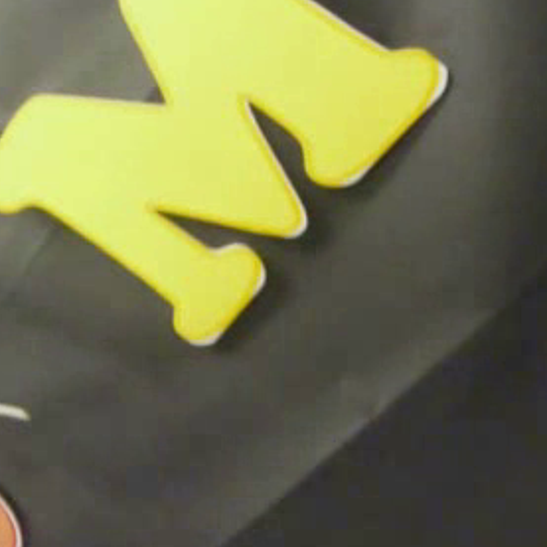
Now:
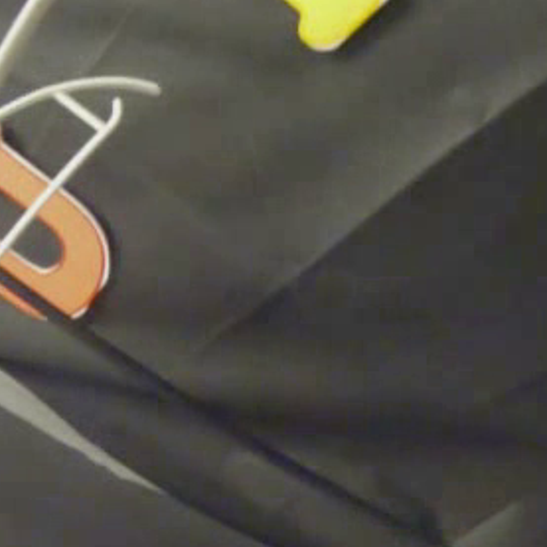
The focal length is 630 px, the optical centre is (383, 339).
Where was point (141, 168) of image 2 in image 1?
[37, 451]
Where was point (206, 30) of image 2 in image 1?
[83, 316]
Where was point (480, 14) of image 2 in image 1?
[363, 292]
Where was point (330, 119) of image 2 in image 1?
[219, 408]
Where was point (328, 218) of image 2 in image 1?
[228, 502]
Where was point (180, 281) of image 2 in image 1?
out of view
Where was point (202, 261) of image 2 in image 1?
[108, 538]
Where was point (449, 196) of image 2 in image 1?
[348, 477]
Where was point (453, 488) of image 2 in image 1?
out of view
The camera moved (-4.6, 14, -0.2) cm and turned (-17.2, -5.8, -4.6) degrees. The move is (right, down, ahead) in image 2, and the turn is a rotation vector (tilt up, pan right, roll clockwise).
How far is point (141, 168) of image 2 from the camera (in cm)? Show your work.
Match in image 1: (37, 451)
Lens distortion: too large to triangulate
Depth ≈ 66.4 cm
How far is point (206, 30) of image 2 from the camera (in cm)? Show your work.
Match in image 1: (83, 316)
Lens distortion: too large to triangulate
Depth ≈ 54.1 cm
